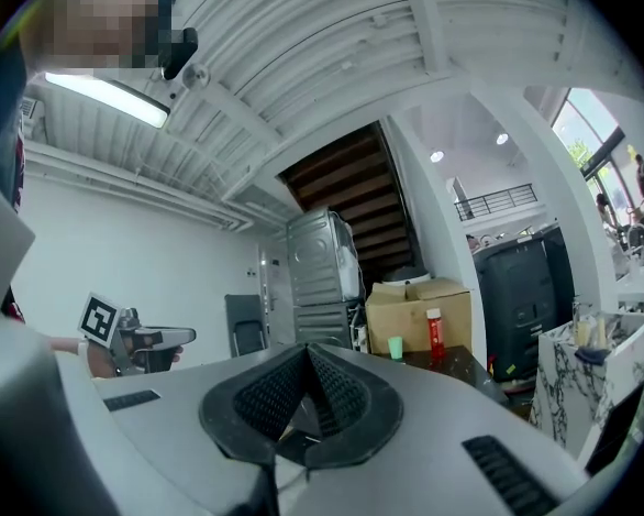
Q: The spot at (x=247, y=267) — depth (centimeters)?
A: The spot at (x=247, y=267) sits about 270.5 cm away.
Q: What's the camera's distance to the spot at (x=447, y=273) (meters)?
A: I'd estimate 1.145 m.
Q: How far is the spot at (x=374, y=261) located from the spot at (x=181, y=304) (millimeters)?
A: Roughly 2922 mm in a straight line.
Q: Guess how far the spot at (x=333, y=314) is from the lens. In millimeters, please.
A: Around 1256 mm.
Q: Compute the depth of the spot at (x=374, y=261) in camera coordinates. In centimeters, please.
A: About 278.7 cm from the camera.
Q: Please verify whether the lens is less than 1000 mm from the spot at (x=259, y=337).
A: no
